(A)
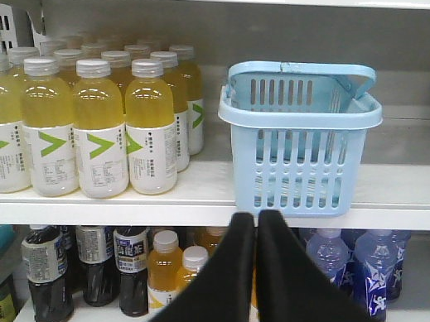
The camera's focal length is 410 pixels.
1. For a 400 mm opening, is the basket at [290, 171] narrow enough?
yes
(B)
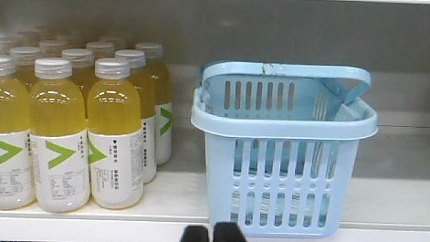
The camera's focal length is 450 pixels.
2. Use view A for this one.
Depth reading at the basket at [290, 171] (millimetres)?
499 mm
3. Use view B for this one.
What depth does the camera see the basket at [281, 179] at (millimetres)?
486 mm
